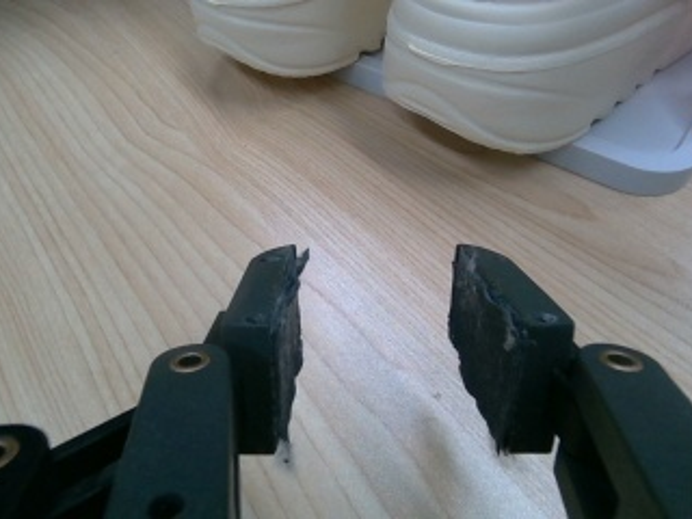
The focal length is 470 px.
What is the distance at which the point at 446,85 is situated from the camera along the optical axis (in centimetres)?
15.8

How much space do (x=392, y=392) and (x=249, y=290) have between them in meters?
0.075

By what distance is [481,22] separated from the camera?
0.470 feet

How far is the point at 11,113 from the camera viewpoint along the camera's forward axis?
242 millimetres

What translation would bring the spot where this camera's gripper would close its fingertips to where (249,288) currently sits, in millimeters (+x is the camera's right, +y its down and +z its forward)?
(-24, -1, -29)

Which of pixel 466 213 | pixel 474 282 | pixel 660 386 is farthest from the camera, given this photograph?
pixel 466 213

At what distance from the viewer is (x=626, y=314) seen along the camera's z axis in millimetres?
151

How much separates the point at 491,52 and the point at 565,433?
0.119 m

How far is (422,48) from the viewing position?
157 mm

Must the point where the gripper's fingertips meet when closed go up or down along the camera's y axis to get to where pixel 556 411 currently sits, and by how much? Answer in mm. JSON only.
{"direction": "down", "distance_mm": 17}

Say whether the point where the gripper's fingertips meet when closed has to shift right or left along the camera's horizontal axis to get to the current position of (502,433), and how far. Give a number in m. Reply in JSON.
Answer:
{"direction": "right", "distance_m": 0.019}

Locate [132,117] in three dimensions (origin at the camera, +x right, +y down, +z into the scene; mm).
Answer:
(-106, -71, 232)

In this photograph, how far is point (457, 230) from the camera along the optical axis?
0.579 ft

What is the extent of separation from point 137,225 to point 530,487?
0.544 ft

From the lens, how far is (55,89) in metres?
0.252

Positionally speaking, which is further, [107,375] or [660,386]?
[107,375]

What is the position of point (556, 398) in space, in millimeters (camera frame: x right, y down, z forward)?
(33, 22, 73)

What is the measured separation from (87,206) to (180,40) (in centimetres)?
13.0

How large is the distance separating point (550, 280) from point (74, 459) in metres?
0.147

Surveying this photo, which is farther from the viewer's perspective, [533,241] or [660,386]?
[533,241]

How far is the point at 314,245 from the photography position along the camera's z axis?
17.7 centimetres

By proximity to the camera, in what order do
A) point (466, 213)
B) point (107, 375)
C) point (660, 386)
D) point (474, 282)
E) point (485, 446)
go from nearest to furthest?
point (660, 386) < point (474, 282) < point (485, 446) < point (107, 375) < point (466, 213)

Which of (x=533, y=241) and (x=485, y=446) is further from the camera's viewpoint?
(x=533, y=241)

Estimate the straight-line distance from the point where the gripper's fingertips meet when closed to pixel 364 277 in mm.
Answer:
54

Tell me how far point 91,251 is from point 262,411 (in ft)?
0.462

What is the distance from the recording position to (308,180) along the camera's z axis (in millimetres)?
197

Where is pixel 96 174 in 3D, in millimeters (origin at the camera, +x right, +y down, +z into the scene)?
(-112, -38, 209)
